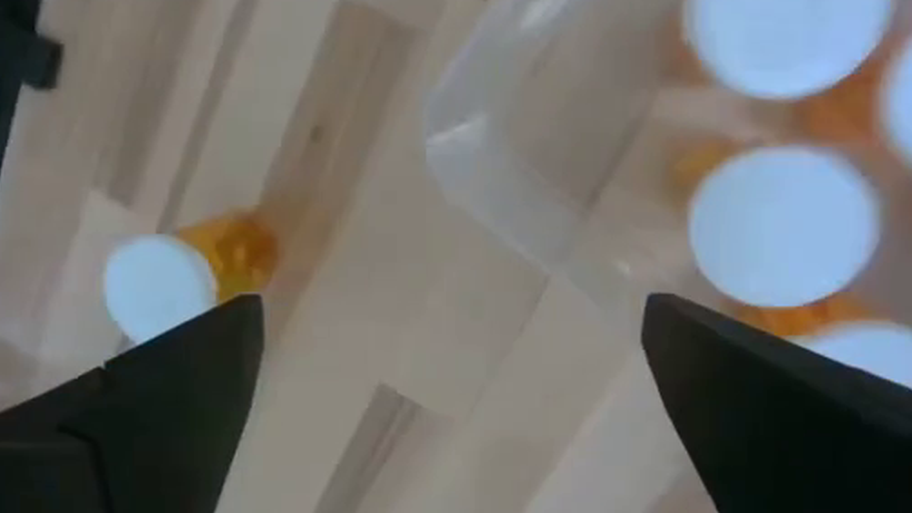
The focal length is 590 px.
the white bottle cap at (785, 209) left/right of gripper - Right
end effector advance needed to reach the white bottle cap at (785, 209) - 0.051 metres
